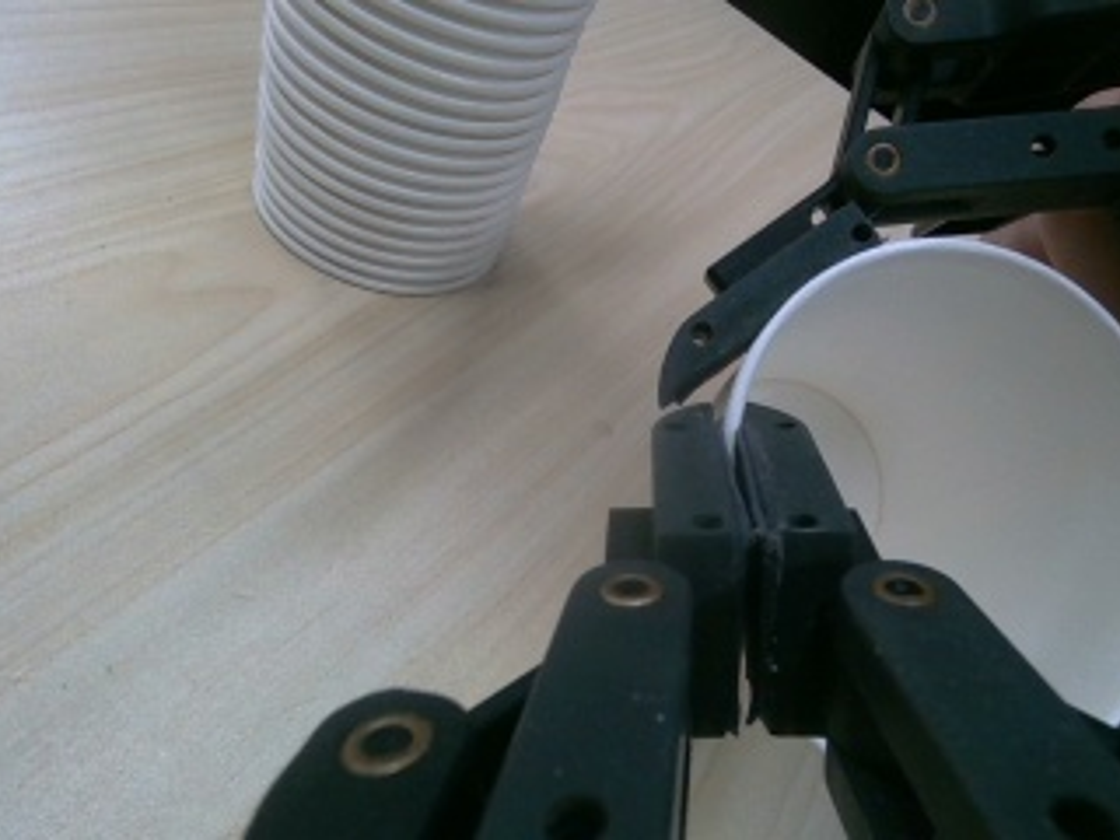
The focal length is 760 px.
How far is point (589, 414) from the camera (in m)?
0.219
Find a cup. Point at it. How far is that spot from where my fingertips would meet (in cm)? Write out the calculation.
Where the fingertips would meet: at (716, 470), depth ≈ 11.4 cm
Cup: at (411, 85), depth ≈ 17.1 cm
Forward = object depth − fingertip depth = 17.1 − 11.4 = 5.7 cm
Right of the fingertips ≈ -6.4 cm
Down from the fingertips ≈ -8.3 cm
Straight-line distance = √(forward² + right² + down²) = √(5.7² + (-6.4)² + (-8.3)²) = 11.9 cm
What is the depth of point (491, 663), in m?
0.161
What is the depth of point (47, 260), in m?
0.174
